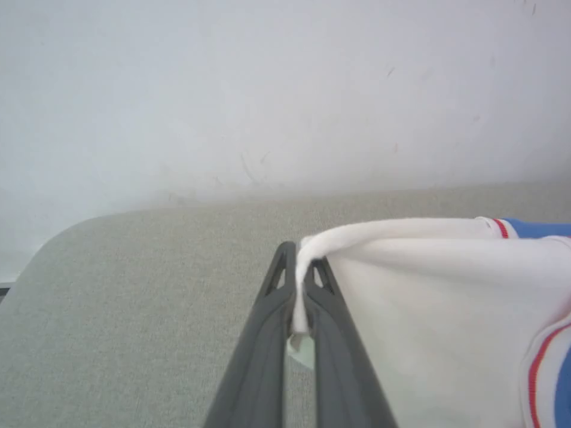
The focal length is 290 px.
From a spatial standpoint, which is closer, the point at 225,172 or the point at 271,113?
the point at 271,113

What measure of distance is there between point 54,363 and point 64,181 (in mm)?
448

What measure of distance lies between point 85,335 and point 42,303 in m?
0.084

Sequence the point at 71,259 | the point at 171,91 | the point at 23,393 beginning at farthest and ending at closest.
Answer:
the point at 171,91
the point at 71,259
the point at 23,393

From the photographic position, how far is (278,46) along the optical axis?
1.305ft

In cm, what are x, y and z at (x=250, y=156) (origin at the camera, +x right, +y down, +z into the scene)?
(-6.2, -10.3, 53.6)

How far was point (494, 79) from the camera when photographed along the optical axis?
0.399 meters

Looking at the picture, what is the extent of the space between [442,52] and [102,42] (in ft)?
1.536

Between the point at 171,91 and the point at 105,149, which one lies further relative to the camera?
the point at 105,149

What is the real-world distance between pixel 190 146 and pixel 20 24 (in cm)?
27.2

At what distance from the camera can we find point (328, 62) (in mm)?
407

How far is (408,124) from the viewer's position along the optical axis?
465 millimetres

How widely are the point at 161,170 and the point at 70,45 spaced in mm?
229

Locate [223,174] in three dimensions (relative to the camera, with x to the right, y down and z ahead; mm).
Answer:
(-117, -73, 570)

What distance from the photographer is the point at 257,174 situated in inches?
22.20

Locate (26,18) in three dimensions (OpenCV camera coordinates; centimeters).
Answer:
(-34.5, -26.1, 39.2)

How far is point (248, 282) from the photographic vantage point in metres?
0.311

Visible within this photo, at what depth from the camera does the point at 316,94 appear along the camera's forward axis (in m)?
0.442

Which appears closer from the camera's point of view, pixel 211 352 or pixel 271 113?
pixel 211 352

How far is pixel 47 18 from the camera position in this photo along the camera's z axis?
0.391 metres

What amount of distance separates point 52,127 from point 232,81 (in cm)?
33.1

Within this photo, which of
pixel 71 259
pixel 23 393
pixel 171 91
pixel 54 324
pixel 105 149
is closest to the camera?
pixel 23 393

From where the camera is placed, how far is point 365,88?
0.429m
